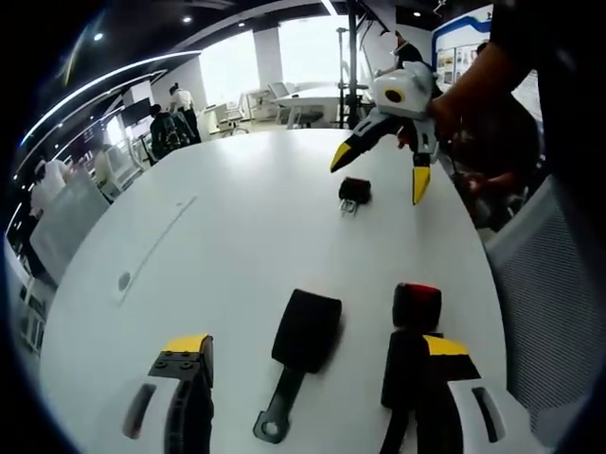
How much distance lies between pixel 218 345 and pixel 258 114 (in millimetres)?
4238

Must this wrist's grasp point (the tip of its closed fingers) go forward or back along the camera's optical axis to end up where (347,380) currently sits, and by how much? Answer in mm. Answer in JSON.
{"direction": "forward", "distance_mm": 39}

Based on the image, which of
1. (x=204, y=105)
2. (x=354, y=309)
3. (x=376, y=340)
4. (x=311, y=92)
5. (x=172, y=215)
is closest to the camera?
(x=376, y=340)

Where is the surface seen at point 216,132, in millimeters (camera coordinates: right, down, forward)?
(-1892, -2151, 3114)

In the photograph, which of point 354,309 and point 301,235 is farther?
point 301,235

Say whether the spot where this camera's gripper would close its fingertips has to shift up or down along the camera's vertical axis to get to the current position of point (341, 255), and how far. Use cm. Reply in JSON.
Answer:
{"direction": "up", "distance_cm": 4.3}

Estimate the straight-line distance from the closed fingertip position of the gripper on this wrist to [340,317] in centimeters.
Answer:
8.9

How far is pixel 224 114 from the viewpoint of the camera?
2.923 meters

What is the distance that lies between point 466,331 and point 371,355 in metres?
0.118

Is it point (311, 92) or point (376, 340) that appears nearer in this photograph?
point (376, 340)

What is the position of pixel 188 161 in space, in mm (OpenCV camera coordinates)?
(-465, -308, 594)

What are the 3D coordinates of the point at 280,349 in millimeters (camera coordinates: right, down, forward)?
(-29, 93, 157)

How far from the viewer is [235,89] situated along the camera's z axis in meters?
3.146

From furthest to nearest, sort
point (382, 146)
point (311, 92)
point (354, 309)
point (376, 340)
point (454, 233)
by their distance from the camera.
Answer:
point (311, 92) → point (382, 146) → point (454, 233) → point (354, 309) → point (376, 340)

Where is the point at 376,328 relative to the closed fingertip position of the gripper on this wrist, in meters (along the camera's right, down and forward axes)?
(0.061, 0.029, 0.071)

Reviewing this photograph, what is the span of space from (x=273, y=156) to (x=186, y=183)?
0.852ft

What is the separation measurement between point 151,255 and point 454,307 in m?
0.478

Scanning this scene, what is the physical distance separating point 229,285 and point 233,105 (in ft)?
14.275

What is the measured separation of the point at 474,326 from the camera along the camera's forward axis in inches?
6.50

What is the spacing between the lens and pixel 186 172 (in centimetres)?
51.7

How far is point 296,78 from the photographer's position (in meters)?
2.942

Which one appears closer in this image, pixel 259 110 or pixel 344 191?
pixel 344 191

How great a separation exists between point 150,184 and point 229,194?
0.460 metres

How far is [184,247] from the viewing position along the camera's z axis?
288 millimetres

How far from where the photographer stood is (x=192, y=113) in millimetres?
2097

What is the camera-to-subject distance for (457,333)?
6.52 inches

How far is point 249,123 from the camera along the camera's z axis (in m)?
3.375
